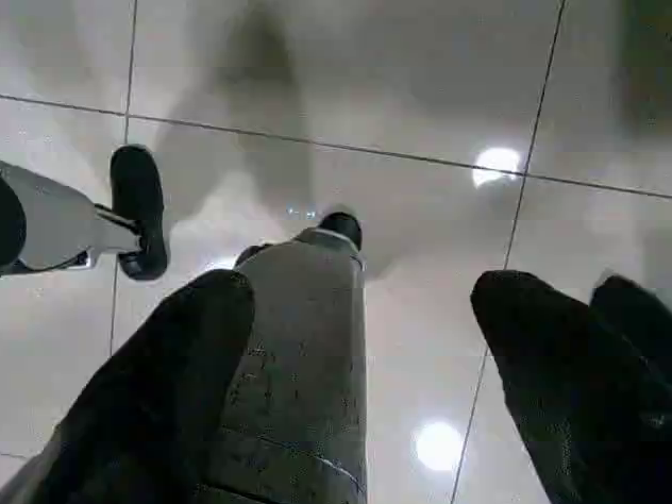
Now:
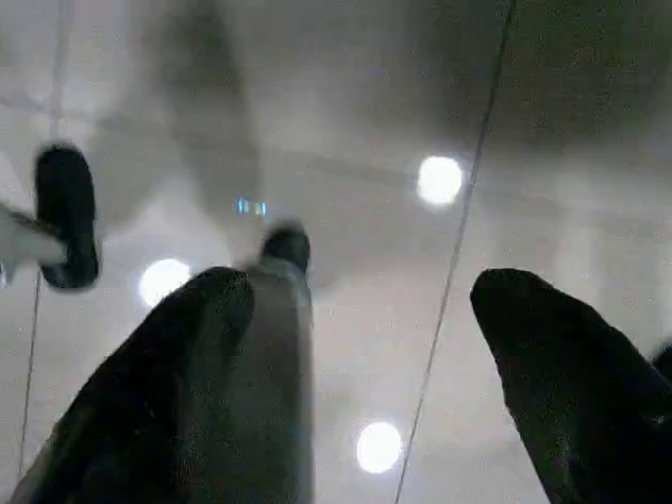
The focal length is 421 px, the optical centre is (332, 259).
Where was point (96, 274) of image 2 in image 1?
[165, 262]
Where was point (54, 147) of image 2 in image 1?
[129, 147]
